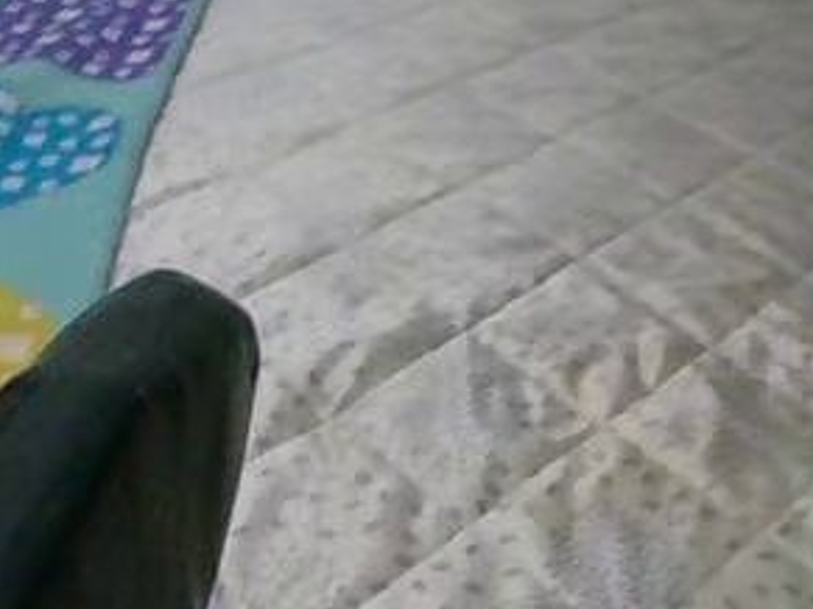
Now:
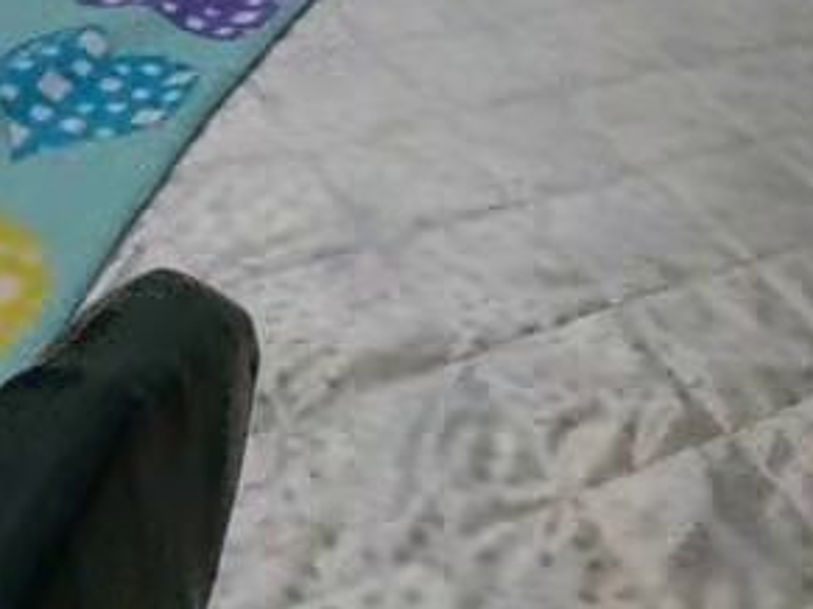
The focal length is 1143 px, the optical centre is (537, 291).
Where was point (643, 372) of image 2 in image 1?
[624, 310]
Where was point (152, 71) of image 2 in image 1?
[70, 120]
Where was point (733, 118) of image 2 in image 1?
[613, 81]
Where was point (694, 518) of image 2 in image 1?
[712, 420]
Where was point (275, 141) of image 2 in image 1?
[212, 166]
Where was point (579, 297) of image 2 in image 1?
[545, 257]
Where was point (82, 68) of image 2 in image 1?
[1, 128]
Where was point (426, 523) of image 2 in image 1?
[493, 475]
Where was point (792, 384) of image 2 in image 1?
[748, 296]
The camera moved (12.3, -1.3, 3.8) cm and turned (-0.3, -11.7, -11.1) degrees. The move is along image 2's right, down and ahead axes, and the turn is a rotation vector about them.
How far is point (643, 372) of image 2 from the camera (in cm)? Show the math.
In image 1: (624, 310)
Lens distortion: small
Corrected for the turn = (624, 310) rotated by (0.3, 11.7, 11.1) degrees = (859, 345)
Parallax in x = 859 - 643 = 216 px
Pixels from centre = 859 - 537 = 322 px
Depth = (focal length · move right - pixels from centre · move ahead) / parallax = (1143 · 12.3 - 322 · 3.8) / 216 = (14058.9 - 1223.6) / 216 = 12835.3 / 216 = 59.4 cm
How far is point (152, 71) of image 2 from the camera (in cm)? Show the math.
In image 1: (70, 120)
Lens distortion: small
Corrected for the turn = (70, 120) rotated by (0.3, 11.7, 11.1) degrees = (362, 63)
Parallax in x = 362 - 152 = 210 px
Pixels from centre = 362 - 537 = -175 px
Depth = (focal length · move right - pixels from centre · move ahead) / parallax = (1143 · 12.3 - (-175) · 3.8) / 210 = (14058.9 - (-665)) / 210 = 14723.9 / 210 = 70.1 cm
